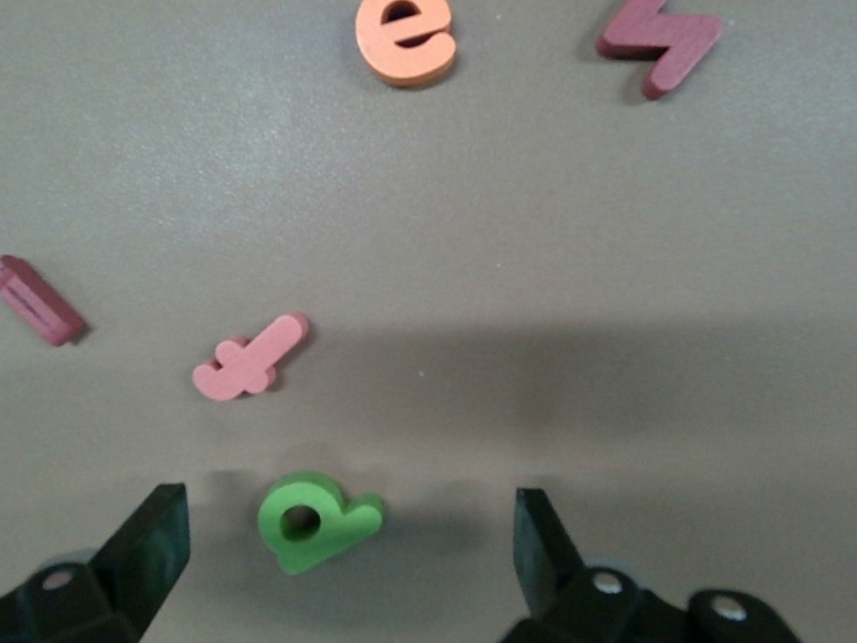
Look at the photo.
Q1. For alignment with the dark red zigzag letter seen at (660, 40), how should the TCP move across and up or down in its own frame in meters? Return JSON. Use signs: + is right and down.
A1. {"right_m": 0.079, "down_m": -0.127}

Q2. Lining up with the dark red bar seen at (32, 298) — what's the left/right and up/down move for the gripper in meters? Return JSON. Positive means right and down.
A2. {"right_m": -0.089, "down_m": -0.060}

